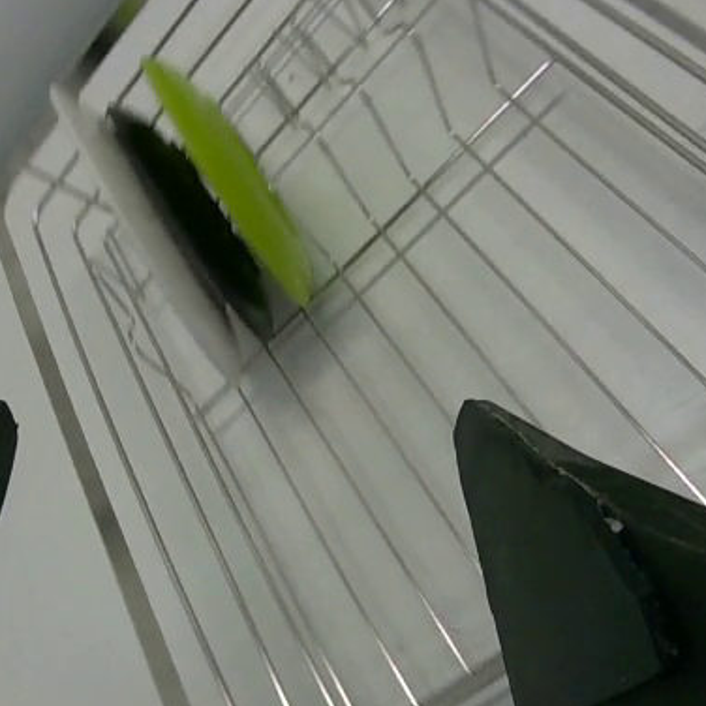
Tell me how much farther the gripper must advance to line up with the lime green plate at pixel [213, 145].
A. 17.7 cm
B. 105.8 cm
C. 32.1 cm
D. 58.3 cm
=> A. 17.7 cm
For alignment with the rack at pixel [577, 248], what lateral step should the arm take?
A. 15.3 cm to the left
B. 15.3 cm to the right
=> B. 15.3 cm to the right
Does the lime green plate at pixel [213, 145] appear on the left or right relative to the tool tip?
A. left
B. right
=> A. left
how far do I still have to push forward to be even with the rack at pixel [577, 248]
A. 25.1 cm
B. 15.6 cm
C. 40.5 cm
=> B. 15.6 cm
